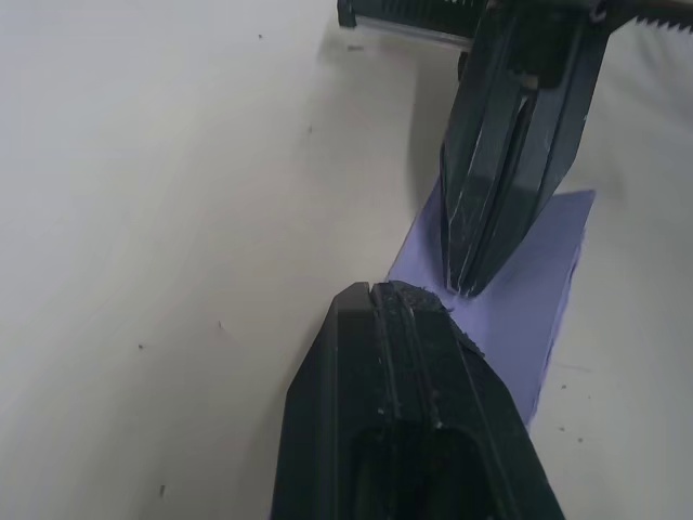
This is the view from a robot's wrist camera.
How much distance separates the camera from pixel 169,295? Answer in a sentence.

From the viewpoint of this photo, pixel 169,295 is 99 millimetres away.

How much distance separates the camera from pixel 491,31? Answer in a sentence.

From the viewpoint of this photo, pixel 491,31 is 106 millimetres away.

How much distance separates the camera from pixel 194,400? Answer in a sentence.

From the viewpoint of this photo, pixel 194,400 is 90 millimetres away.

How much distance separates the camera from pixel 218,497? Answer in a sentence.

From the viewpoint of this photo, pixel 218,497 is 82 millimetres away.

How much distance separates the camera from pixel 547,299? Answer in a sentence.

From the viewpoint of this photo, pixel 547,299 is 106 millimetres away.

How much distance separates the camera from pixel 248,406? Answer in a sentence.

From the viewpoint of this photo, pixel 248,406 is 91 millimetres away.

